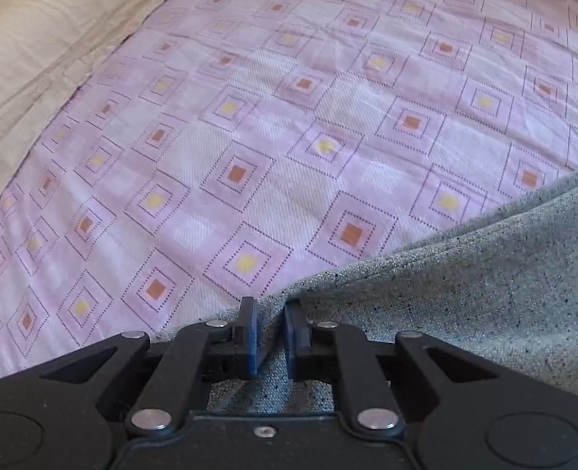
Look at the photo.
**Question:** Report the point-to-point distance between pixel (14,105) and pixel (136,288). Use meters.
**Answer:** Pixel (14,105) and pixel (136,288) are 0.28 m apart.

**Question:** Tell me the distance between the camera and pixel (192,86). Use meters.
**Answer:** Pixel (192,86) has a depth from the camera of 0.29 m.

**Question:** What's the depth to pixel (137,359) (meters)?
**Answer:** From where the picture was taken, pixel (137,359) is about 0.09 m away.

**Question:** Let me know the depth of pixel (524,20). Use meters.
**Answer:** Seen from the camera, pixel (524,20) lies at a depth of 0.25 m.

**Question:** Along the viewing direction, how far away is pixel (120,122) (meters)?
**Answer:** The photo places pixel (120,122) at a depth of 0.29 m.

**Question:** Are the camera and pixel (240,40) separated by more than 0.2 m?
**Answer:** Yes.

